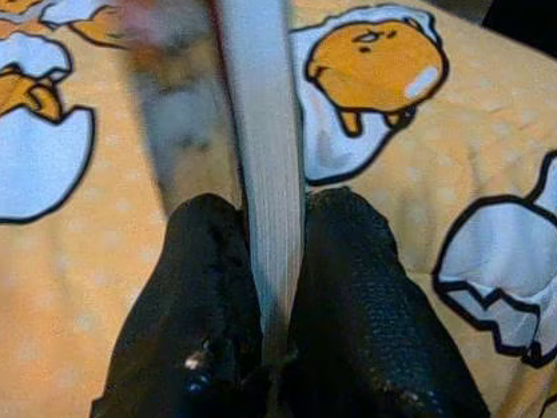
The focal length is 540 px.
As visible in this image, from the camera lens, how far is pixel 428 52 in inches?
18.19

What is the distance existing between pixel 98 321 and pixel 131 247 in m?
0.048

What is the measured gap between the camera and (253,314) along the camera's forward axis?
0.218 ft

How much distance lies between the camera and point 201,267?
6.7 centimetres

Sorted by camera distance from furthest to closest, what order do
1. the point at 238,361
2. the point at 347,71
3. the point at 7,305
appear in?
the point at 347,71, the point at 7,305, the point at 238,361

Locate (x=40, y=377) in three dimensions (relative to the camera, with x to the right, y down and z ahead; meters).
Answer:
(-0.111, 0.079, 0.251)

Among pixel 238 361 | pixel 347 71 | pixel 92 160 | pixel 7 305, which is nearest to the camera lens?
pixel 238 361

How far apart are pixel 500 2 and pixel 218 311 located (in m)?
1.048

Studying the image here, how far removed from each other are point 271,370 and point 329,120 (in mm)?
326

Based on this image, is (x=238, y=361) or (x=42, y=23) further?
(x=42, y=23)

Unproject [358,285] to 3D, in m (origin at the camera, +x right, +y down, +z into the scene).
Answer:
(0.009, 0.009, 0.067)

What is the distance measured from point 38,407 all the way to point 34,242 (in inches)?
3.73

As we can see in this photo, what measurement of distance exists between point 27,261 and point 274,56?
0.877 ft

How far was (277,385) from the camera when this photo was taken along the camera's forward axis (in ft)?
0.250

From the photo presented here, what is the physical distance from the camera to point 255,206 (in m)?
0.073

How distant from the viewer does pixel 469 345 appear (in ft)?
1.105

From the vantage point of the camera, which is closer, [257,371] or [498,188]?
[257,371]

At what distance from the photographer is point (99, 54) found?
1.456 feet

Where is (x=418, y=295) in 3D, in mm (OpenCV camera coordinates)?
(17, 10, 69)

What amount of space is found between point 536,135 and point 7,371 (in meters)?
0.369

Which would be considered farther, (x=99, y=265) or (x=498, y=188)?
(x=498, y=188)

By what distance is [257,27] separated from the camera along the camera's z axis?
2.54 inches

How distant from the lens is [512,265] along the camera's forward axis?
1.165 feet
